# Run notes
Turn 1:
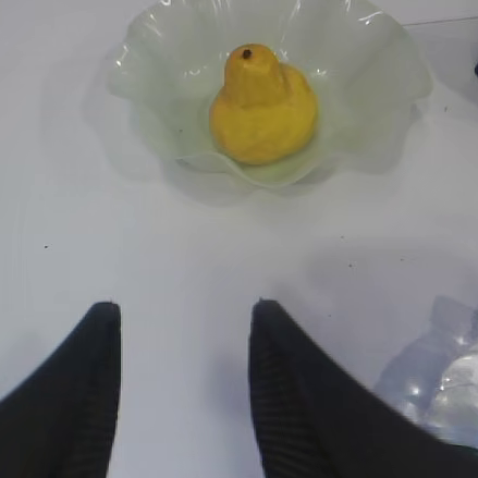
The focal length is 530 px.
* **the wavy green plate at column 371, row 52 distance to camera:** 16.0 inches
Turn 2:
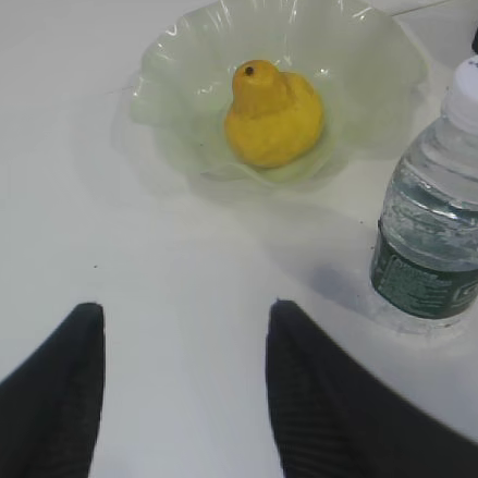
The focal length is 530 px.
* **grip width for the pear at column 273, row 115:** 2.7 inches
